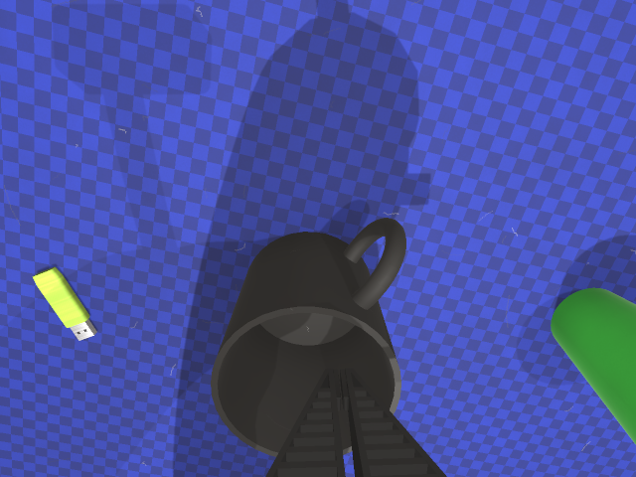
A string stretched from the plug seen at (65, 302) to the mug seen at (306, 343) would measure 16 cm.
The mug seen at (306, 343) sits 28 cm from the camera.
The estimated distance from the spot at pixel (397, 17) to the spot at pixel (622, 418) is 24 cm.
